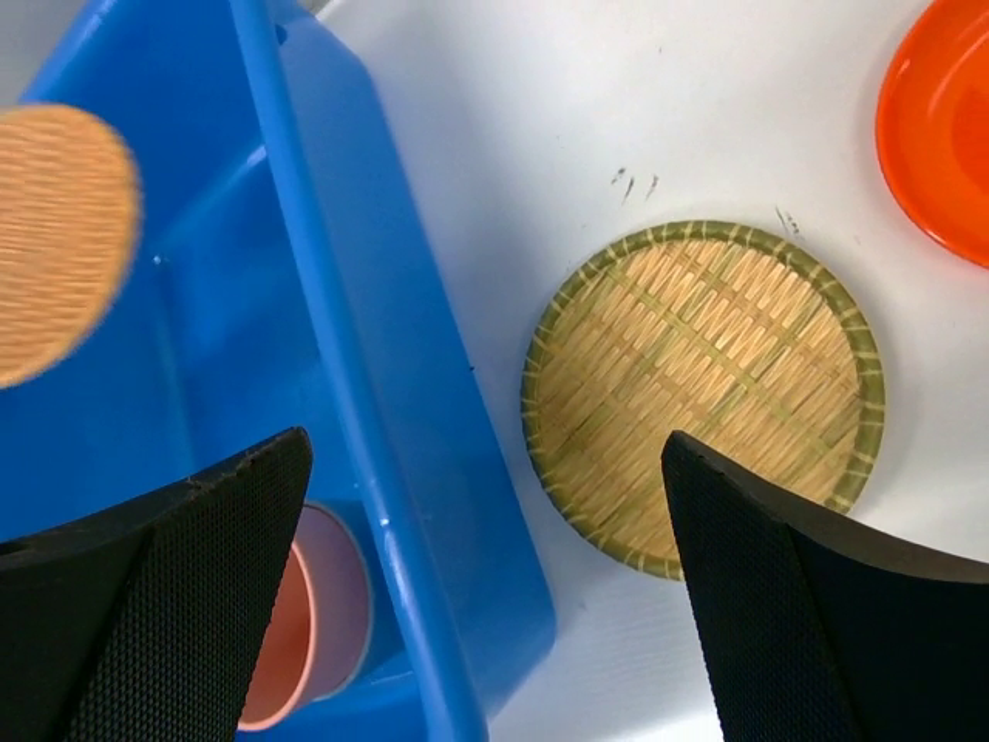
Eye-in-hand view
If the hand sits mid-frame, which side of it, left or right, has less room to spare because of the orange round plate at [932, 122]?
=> right
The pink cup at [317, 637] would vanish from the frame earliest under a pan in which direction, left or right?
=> right
